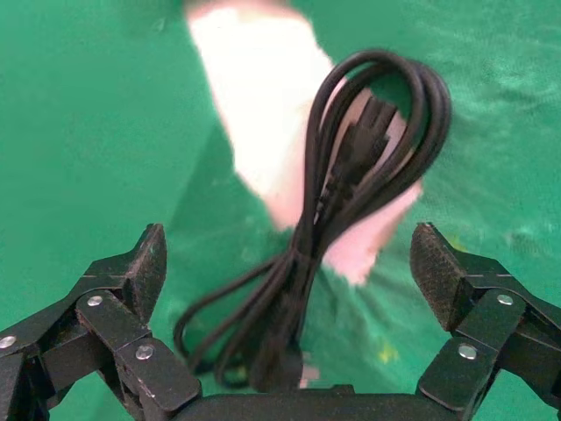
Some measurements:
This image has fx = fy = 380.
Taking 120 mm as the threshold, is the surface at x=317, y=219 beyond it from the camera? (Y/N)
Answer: Y.
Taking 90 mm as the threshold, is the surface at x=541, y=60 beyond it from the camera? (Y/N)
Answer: Y.
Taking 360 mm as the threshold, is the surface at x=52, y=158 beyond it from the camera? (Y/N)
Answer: N.
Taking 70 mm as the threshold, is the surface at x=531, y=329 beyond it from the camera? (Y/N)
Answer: Y.
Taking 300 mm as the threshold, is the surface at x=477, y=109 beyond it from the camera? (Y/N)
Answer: N.
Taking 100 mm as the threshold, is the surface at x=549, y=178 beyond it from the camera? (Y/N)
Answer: Y.
